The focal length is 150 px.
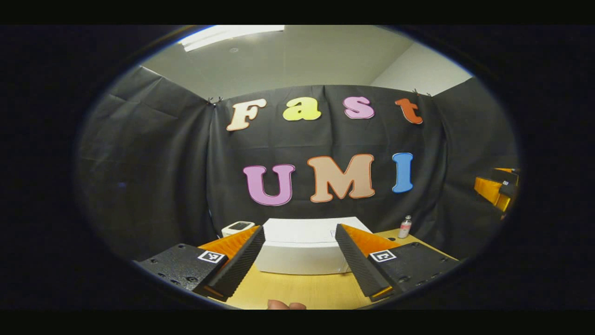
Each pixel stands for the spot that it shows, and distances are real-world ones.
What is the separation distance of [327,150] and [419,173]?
1.894 ft

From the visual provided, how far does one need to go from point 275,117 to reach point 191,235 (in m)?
0.951

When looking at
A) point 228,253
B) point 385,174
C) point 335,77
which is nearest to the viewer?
point 228,253

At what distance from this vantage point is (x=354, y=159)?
71.3 centimetres

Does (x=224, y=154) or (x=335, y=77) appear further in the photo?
(x=335, y=77)

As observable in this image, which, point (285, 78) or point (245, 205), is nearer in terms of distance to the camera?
point (245, 205)

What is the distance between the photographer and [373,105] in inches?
28.67

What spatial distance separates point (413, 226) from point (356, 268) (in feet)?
2.766

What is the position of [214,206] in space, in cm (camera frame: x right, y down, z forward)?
(-51.0, 24.4, 78.5)

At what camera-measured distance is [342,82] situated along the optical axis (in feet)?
3.646

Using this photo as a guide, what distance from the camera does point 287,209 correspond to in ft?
2.495

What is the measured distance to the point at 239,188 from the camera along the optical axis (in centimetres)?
77.7

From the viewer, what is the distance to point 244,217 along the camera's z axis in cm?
77.7

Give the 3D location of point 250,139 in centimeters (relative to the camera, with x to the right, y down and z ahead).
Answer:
(-26.1, -20.2, 77.9)

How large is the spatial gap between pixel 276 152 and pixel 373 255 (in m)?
0.741

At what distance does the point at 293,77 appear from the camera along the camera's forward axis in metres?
1.146

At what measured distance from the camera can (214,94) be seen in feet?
4.069

